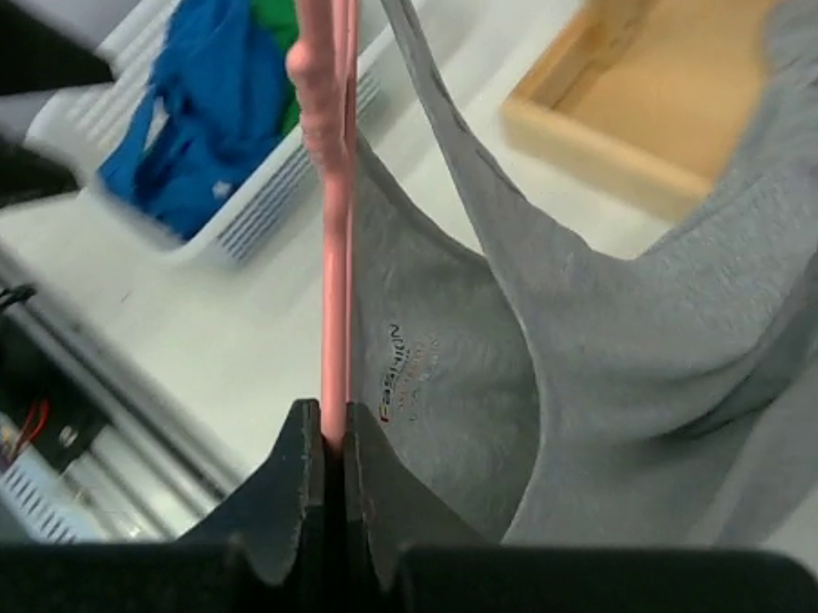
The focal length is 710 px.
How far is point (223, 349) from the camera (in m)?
0.621
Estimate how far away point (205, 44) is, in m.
0.596
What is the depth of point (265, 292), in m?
0.629
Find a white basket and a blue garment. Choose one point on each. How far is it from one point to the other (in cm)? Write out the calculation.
White basket: at (80, 124), depth ≈ 68.6 cm
Blue garment: at (218, 78), depth ≈ 59.7 cm
Gap in the image plane ≈ 15.1 cm
Depth gap = 68.6 - 59.7 = 8.9 cm
Total distance = √(gap in the image plane² + depth gap²) = √(15.1² + 8.9²) = 17.5 cm
